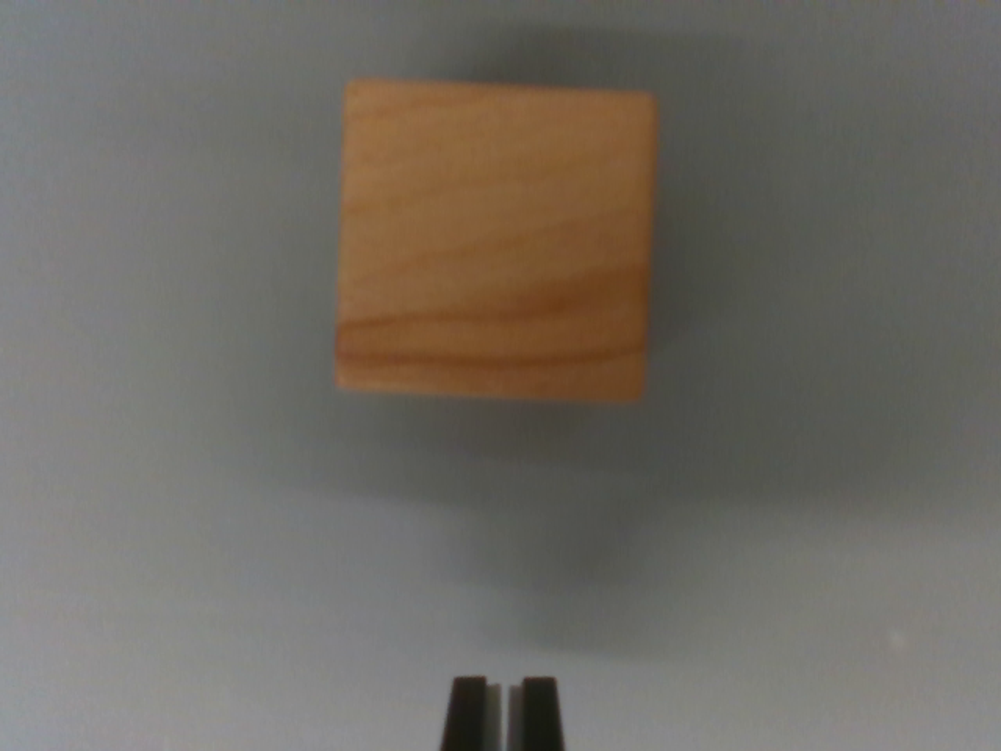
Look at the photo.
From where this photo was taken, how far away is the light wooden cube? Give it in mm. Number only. 133
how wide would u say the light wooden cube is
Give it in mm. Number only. 43
